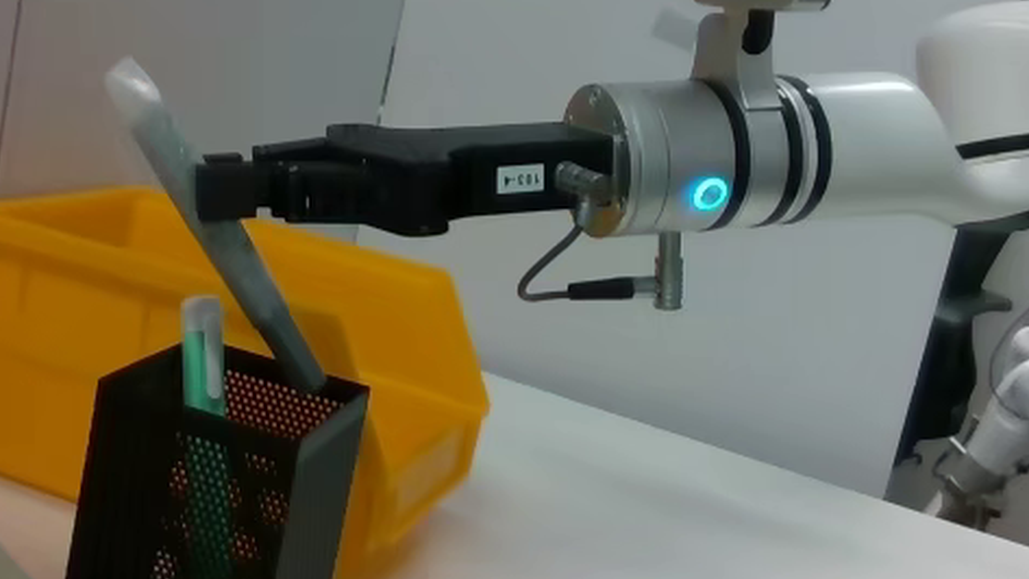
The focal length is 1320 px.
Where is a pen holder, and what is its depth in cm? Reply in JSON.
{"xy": [207, 516], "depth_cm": 42.3}
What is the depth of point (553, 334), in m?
0.959
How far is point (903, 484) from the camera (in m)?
2.502
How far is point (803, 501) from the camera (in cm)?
80.4
